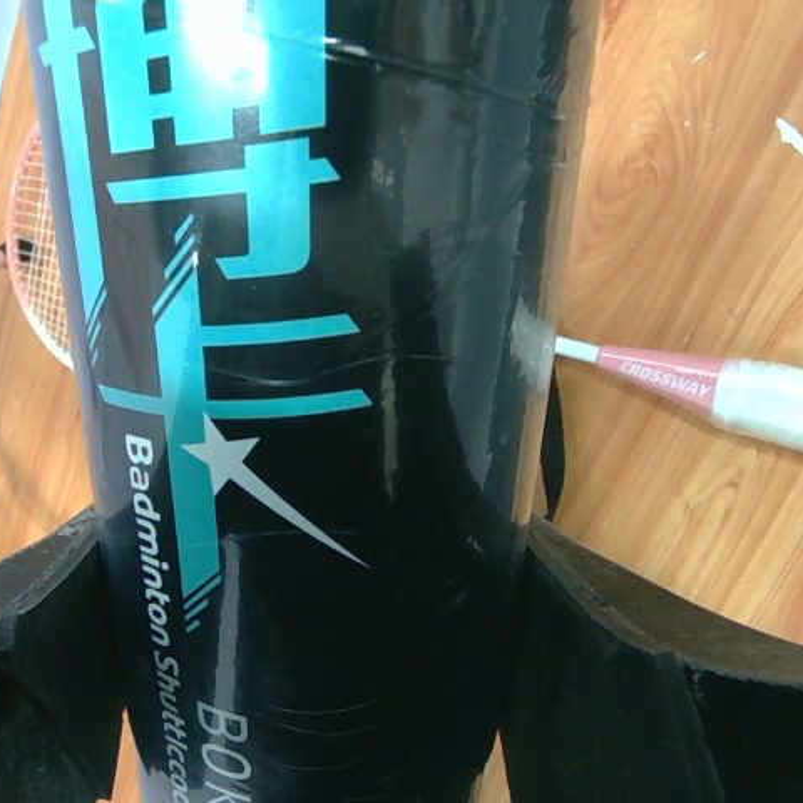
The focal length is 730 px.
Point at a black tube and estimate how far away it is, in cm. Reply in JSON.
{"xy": [311, 154], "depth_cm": 6.4}
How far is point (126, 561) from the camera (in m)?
0.090
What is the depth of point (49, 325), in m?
0.515
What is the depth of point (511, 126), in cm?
6.8
